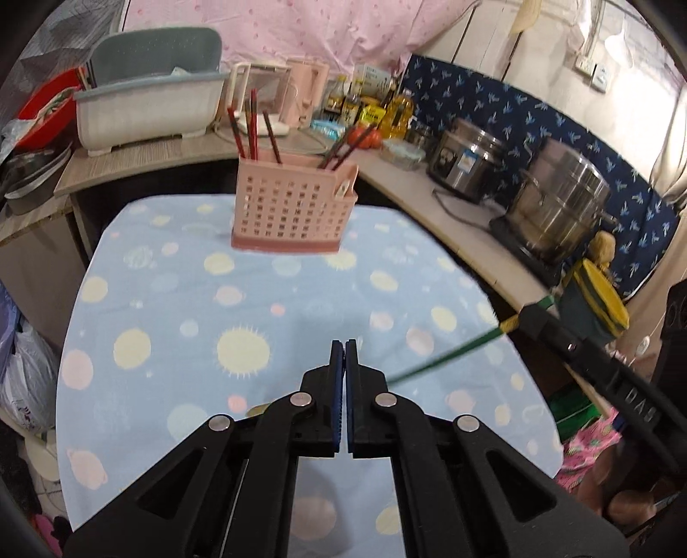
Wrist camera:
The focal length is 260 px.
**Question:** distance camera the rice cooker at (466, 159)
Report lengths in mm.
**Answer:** Estimated at 741 mm.

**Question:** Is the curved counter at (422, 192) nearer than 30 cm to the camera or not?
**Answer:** No.

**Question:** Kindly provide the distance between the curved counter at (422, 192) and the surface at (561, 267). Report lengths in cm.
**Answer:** Somewhere around 52.5 cm.

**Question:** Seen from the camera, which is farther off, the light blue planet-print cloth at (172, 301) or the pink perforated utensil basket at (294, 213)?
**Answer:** Looks like the pink perforated utensil basket.

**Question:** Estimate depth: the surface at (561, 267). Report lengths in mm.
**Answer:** Estimated at 639 mm.

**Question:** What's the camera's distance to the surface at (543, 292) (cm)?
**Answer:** Approximately 56.9 cm.

